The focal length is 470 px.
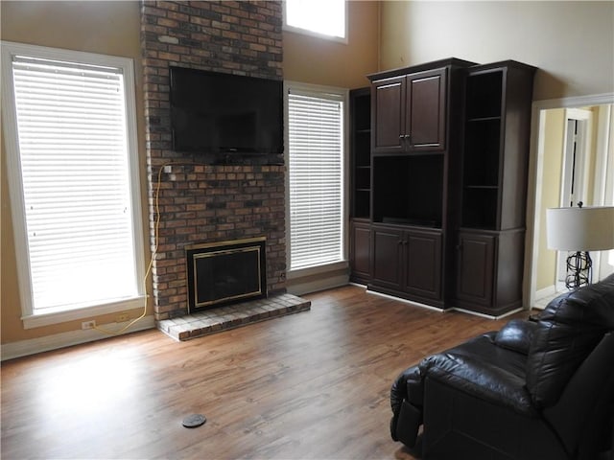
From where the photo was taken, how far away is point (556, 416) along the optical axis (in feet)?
6.11

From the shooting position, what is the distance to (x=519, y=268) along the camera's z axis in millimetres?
4867

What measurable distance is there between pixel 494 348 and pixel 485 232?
2.30 metres

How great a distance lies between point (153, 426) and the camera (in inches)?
108

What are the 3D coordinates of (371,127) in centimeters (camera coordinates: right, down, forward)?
(74, -116, 538)

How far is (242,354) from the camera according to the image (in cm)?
381

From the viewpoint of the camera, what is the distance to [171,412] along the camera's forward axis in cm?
291

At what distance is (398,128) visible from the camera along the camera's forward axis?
200 inches

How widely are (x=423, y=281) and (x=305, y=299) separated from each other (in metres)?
1.32

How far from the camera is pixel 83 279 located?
13.4 ft

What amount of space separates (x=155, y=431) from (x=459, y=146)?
3.72 metres

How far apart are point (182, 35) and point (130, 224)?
179cm

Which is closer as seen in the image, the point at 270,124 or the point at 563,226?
the point at 563,226

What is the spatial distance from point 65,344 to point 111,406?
1.30 m

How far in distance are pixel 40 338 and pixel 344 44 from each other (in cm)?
455

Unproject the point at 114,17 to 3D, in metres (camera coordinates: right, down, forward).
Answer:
(-1.64, -1.81, 4.02)

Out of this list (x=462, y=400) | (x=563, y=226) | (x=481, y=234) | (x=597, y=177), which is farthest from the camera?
(x=597, y=177)

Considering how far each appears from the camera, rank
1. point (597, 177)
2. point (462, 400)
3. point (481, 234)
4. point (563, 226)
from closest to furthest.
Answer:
point (462, 400) < point (563, 226) < point (481, 234) < point (597, 177)

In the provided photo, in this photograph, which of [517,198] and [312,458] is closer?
[312,458]

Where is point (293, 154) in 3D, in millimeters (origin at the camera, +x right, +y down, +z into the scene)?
(-160, -867, 5430)

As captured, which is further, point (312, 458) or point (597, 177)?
point (597, 177)

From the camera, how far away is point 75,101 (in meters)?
3.91

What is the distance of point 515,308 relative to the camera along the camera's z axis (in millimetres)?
4859
